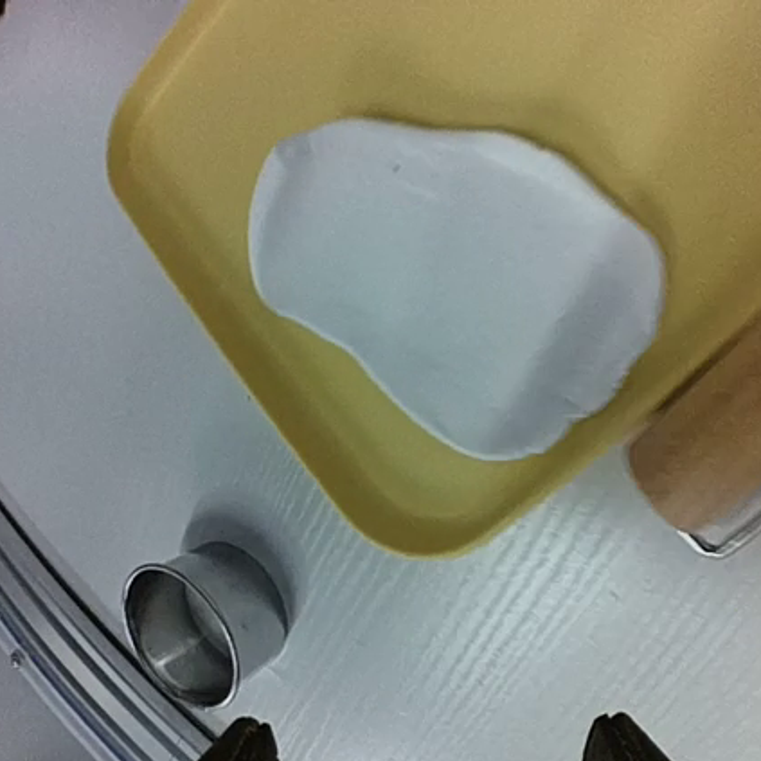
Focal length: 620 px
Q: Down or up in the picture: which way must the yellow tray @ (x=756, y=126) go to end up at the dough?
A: Down
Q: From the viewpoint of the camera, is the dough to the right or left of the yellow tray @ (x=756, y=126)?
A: Left
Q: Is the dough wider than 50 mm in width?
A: Yep
